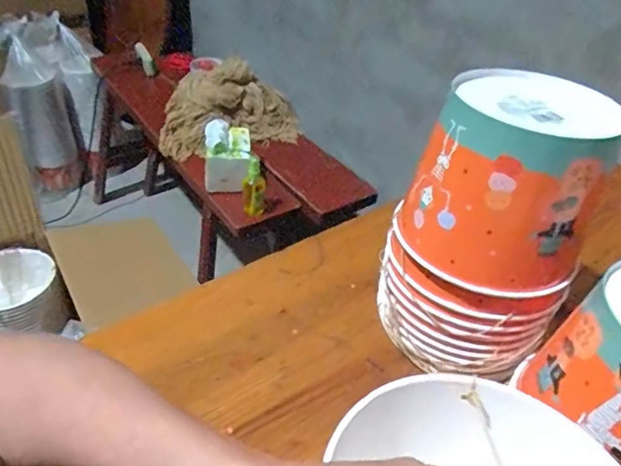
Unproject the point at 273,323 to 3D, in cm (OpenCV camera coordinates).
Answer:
(-3.9, 9.5, 51.2)

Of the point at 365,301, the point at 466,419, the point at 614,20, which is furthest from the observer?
the point at 614,20

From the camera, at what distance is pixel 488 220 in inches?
14.96

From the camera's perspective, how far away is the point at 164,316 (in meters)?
0.511

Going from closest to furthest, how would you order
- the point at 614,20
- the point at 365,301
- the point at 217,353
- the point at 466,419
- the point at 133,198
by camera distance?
the point at 466,419, the point at 217,353, the point at 365,301, the point at 614,20, the point at 133,198

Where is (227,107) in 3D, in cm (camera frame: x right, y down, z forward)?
(-19.8, -29.7, 115.4)

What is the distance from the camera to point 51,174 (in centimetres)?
178.3

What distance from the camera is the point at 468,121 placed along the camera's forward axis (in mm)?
372

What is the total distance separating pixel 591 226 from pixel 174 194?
150.2cm

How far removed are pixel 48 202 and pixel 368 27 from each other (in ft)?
4.063

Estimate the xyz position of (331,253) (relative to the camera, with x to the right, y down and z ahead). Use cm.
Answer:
(2.6, 2.6, 61.2)

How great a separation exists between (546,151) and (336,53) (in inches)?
39.75

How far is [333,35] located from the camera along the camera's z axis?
49.03 inches

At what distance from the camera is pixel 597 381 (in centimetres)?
34.2

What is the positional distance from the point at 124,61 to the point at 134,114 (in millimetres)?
207

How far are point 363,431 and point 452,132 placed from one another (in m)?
0.231

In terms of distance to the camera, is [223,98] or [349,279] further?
[223,98]

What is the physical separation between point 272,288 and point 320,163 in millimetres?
723

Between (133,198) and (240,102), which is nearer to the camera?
(240,102)

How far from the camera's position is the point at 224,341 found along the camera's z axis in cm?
48.8

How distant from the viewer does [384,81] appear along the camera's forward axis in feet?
4.232

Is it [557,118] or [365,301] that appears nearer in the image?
[557,118]

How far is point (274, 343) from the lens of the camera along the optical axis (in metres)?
0.490
